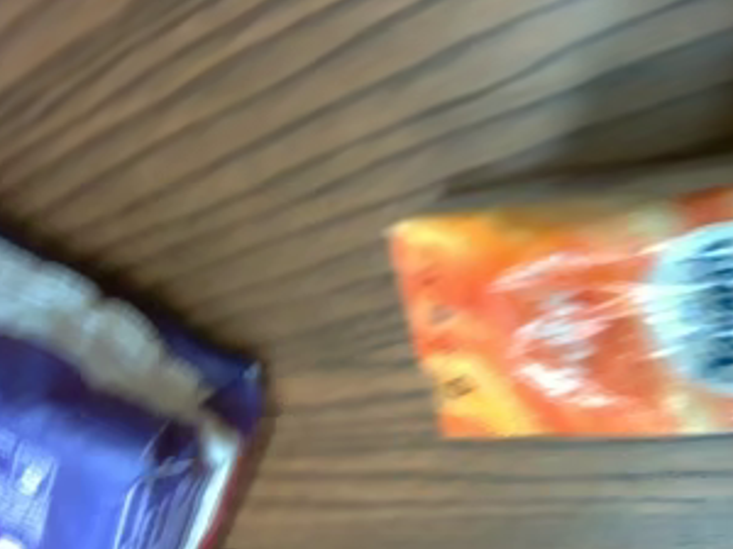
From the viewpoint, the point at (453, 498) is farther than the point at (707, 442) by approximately 0.04 metres.
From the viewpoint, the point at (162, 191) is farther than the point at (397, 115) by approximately 0.04 metres.
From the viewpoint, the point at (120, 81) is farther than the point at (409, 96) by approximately 0.03 metres.
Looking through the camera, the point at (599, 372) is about 0.15 metres away.
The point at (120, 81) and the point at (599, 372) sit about 0.14 metres from each other.
